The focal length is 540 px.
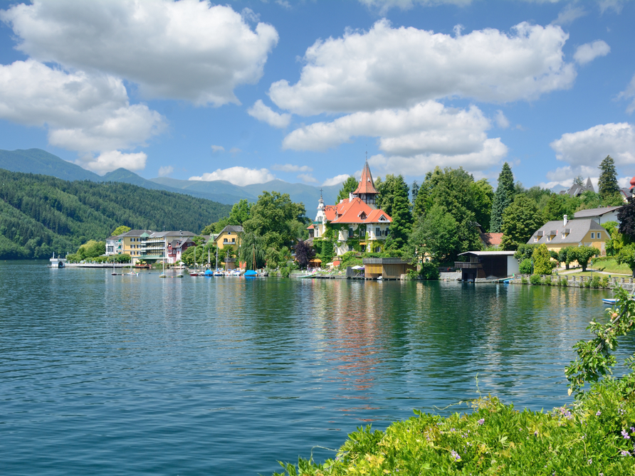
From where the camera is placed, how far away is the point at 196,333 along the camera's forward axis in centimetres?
3653

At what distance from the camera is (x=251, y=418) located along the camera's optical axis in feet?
56.7

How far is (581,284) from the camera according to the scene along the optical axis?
7262cm

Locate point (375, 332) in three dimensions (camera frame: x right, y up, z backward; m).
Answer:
(3.86, -6.30, -35.91)

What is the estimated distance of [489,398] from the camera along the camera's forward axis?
9597mm

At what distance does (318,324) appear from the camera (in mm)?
40384

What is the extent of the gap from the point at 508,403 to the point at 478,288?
61.7 meters

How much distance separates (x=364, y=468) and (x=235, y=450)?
7937mm

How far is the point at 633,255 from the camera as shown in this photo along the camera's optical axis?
6961 cm

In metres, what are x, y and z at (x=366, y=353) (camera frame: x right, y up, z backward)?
(2.60, -6.10, -28.41)

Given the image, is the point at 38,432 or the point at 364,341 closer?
the point at 38,432

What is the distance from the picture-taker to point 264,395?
65.7 ft

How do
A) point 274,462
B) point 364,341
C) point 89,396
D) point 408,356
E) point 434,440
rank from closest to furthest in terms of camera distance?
point 434,440 → point 274,462 → point 89,396 → point 408,356 → point 364,341

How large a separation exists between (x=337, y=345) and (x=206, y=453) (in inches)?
675

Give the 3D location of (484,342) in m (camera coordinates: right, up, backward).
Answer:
(9.74, -6.11, -31.39)

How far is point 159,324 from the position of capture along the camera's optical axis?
136ft

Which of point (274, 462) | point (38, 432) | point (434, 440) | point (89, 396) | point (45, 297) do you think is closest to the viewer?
point (434, 440)

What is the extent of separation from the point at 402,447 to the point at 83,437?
452 inches

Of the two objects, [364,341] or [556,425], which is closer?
[556,425]

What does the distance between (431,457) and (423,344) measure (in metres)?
23.9

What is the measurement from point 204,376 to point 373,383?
7284 mm

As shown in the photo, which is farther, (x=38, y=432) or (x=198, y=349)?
(x=198, y=349)

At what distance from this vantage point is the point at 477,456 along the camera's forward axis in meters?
7.66
